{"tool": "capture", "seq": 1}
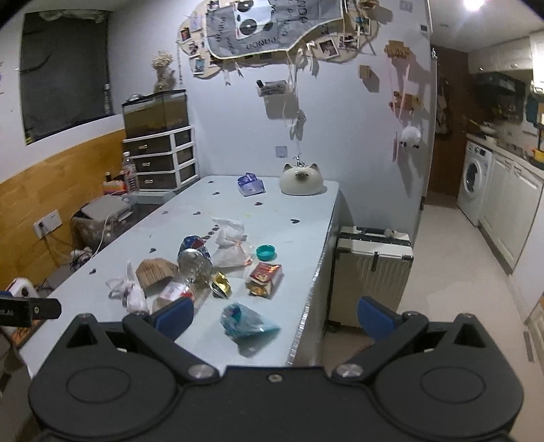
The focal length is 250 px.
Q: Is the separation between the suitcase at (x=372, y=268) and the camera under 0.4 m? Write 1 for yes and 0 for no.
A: 0
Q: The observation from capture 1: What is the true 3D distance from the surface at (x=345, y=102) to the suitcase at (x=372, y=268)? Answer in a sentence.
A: Going straight from the surface at (x=345, y=102) to the suitcase at (x=372, y=268) covers 0.719 m.
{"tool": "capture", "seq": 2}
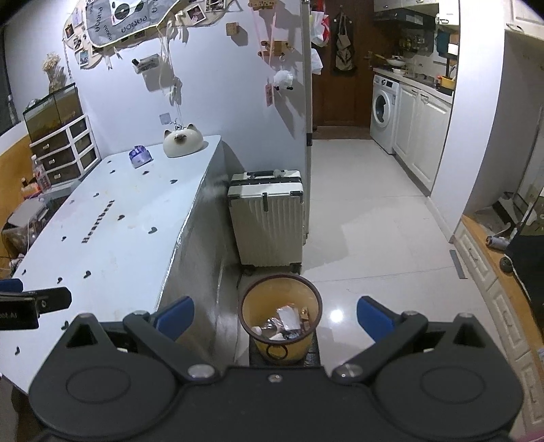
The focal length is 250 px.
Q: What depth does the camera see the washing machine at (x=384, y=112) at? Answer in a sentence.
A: Relative to the camera, the washing machine at (x=384, y=112) sits at a depth of 2.330 m.
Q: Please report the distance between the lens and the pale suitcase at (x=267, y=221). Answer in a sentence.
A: The range from the camera to the pale suitcase at (x=267, y=221) is 1.198 m.
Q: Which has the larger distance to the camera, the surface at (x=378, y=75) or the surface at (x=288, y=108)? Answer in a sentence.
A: As for the surface at (x=378, y=75) and the surface at (x=288, y=108), the farther away is the surface at (x=378, y=75).
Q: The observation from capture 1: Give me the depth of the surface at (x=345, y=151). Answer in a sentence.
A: In camera coordinates, the surface at (x=345, y=151) has a depth of 1.043 m.
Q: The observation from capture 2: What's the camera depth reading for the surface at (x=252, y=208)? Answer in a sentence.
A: The camera sees the surface at (x=252, y=208) at a depth of 1.145 m.
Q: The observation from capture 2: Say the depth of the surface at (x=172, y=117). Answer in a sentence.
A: Looking through the camera, the surface at (x=172, y=117) is about 1.048 m away.
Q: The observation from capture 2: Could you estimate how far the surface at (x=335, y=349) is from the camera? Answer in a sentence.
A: The surface at (x=335, y=349) sits 1.094 m from the camera.
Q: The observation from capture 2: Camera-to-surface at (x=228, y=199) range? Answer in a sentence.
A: The distance from the camera to the surface at (x=228, y=199) is 1.111 m.
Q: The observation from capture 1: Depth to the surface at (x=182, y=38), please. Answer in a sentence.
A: The camera depth at the surface at (x=182, y=38) is 0.931 m.
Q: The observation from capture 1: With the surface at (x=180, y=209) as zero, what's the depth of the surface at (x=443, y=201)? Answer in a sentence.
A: The difference in camera distance, the surface at (x=443, y=201) minus the surface at (x=180, y=209), is 1.704 m.
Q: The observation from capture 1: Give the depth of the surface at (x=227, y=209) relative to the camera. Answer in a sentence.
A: The distance from the camera to the surface at (x=227, y=209) is 0.923 m.
